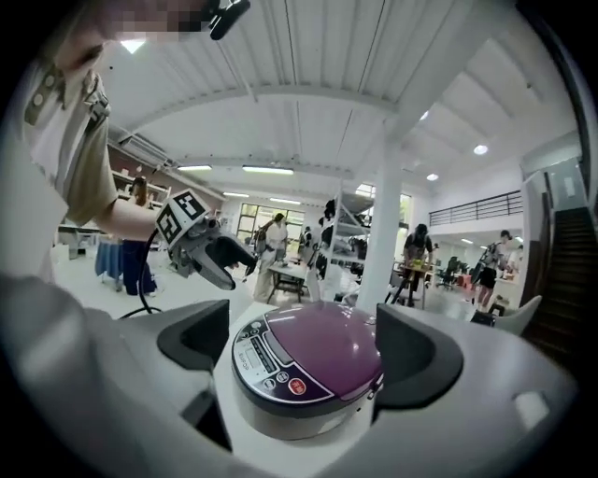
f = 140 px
Can you tell how far pixel (372, 260) is from the camera (feet)? Use a full sentence.
From where the picture was taken, pixel (372, 260) is about 4.6 ft away.
I'd like the distance from the camera to pixel (322, 145). Use feet. Use a full sentence.
The range from the camera to pixel (322, 145) is 7.3 ft.
Measure pixel (204, 165) to pixel (298, 128), straight line. Use feet. Use a full sentence.
The distance of pixel (204, 165) from pixel (298, 128) is about 8.4 ft.
At what distance from the camera does pixel (204, 165) appear (feet)? Use a full sentence.
Seen from the camera, pixel (204, 165) lies at a depth of 9.3 ft.
Is pixel (305, 111) or is pixel (233, 155) the farther one from the camera? Use a full sentence.
Seen from the camera, of pixel (305, 111) and pixel (233, 155) the further one is pixel (233, 155).
distance pixel (301, 132) and pixel (233, 155)
Use feet. Use a full sentence.
Pixel (233, 155) lies at a distance from pixel (301, 132) of about 6.5 ft.
Checking: how far is pixel (301, 132) from my camera right now (feet)? Use a full sentence.
Pixel (301, 132) is at a depth of 6.5 ft.
I'd like the distance from the camera to pixel (298, 128). Use feet. Use a full sentence.
Pixel (298, 128) has a depth from the camera of 6.2 ft.
